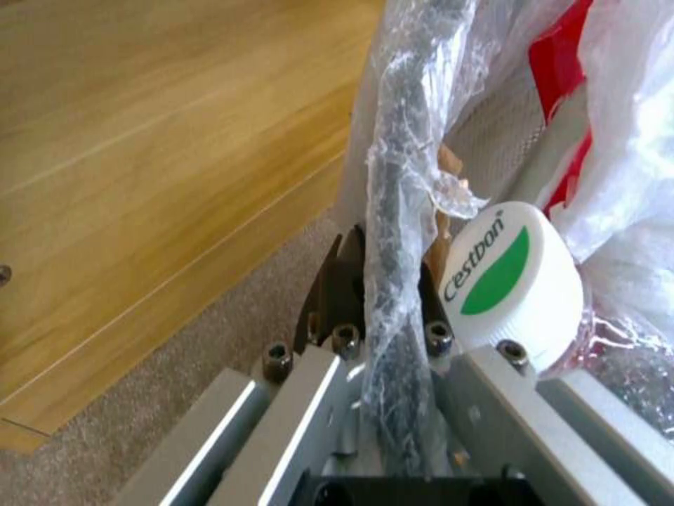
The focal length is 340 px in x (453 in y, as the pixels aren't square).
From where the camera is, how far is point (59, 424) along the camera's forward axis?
0.933 ft

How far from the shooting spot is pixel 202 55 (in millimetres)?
370

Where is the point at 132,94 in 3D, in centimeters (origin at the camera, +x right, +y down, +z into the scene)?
(-19.7, -11.7, 32.8)

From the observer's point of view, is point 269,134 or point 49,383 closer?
point 49,383

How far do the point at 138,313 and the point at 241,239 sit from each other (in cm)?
9.7

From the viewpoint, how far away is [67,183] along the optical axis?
27.9cm

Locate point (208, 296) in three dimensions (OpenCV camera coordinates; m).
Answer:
(-0.129, 0.031, 0.344)

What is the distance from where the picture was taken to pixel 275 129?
0.358 metres

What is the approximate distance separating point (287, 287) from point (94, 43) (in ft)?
0.887

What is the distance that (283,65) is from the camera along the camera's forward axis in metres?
0.398

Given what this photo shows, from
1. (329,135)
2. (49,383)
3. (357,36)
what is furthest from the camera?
(357,36)

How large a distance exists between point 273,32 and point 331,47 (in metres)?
0.074

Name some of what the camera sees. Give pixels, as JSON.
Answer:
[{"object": "white bottle cap", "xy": [517, 282]}]

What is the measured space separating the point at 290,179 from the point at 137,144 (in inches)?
5.51

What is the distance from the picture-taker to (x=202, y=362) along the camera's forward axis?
0.340m

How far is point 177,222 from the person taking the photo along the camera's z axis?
0.292 m

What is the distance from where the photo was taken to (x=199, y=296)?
33.1 centimetres

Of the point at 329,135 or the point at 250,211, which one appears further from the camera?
the point at 329,135
